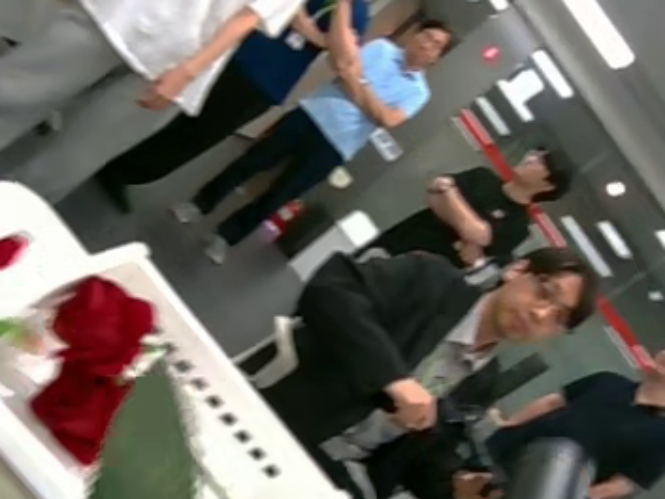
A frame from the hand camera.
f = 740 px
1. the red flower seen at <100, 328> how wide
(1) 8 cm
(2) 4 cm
(1)
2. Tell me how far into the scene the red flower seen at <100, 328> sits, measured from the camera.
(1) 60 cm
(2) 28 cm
(1)
